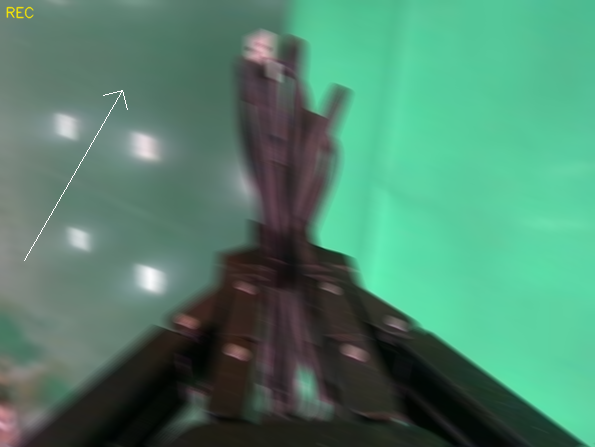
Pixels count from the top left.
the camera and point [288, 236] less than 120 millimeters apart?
No
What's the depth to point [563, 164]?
304 millimeters
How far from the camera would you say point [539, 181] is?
315 millimeters
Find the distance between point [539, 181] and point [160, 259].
484 millimeters
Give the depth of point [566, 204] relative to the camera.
310 millimeters
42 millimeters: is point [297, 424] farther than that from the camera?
Yes
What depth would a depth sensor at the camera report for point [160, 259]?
595 millimeters
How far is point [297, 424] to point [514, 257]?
317 millimeters
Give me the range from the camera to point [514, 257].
338 millimeters
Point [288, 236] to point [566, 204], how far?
250 millimeters
